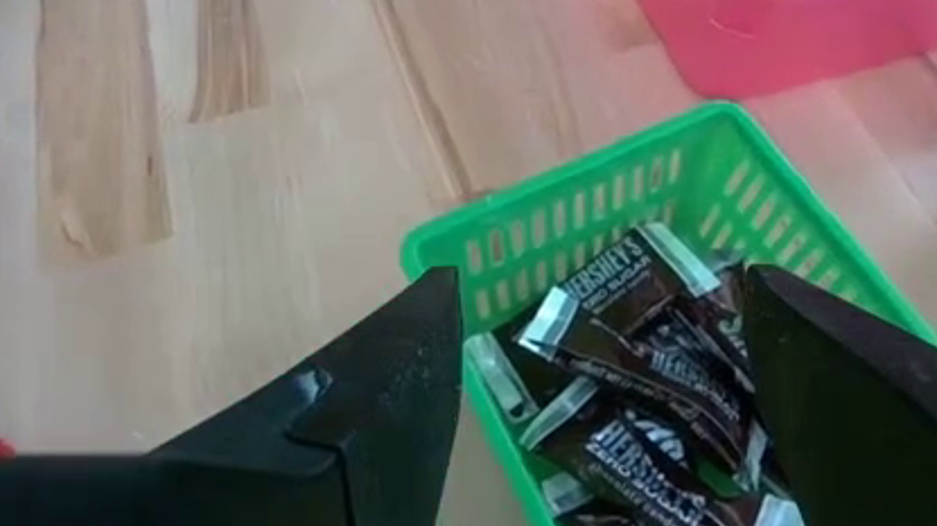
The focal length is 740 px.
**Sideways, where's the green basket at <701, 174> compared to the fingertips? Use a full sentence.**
The left/right displacement of the green basket at <701, 174> relative to the tool tip is 3.7 cm right.

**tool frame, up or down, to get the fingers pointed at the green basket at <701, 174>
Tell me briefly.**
It's down.

